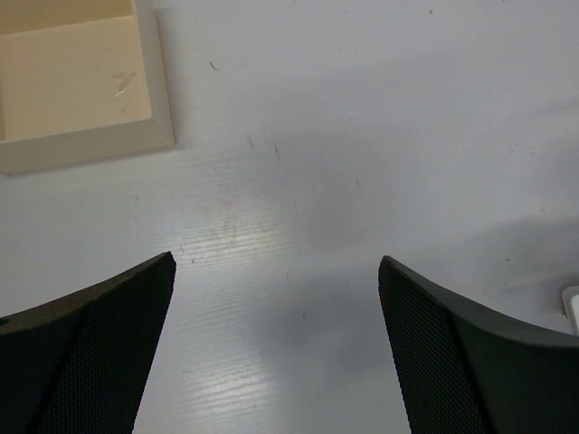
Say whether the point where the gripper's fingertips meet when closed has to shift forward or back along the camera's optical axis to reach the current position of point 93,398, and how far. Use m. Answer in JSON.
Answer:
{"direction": "back", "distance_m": 0.060}

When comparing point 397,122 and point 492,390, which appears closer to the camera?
point 492,390

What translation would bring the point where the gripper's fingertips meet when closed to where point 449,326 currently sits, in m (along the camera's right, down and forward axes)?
(0.044, 0.008, -0.066)

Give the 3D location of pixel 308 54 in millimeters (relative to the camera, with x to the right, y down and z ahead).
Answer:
(20, -168, 361)

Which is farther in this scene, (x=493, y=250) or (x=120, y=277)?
(x=493, y=250)

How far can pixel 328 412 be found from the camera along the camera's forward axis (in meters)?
0.32

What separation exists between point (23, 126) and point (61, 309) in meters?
0.35

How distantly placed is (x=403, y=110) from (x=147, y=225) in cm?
27.7

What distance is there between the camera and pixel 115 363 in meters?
0.10

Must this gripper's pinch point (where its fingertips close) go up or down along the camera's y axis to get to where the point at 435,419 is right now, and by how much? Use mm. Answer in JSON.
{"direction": "down", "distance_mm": 34}

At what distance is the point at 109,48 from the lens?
353 millimetres

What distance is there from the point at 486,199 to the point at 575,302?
0.12 meters

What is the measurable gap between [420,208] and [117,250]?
0.29 metres

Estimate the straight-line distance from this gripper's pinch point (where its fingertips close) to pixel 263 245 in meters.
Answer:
0.19

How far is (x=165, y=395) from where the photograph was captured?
0.32 m

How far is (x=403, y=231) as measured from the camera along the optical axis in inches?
13.47

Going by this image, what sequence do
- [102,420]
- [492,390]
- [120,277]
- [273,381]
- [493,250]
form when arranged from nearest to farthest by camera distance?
[492,390] → [102,420] → [120,277] → [273,381] → [493,250]

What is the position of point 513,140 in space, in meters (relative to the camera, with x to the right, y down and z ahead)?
(0.229, -0.080, 0.357)

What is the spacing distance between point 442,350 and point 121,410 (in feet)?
0.30

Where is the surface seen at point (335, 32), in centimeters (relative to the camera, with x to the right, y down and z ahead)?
(4.9, -19.4, 36.4)

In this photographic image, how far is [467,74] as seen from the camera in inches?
14.31

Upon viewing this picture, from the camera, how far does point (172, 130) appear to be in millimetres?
343

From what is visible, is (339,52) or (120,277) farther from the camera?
(339,52)

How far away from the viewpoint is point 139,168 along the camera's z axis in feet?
1.12

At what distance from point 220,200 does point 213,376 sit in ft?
0.54

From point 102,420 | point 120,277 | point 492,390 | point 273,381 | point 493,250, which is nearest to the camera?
point 492,390

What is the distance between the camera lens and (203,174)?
1.125ft
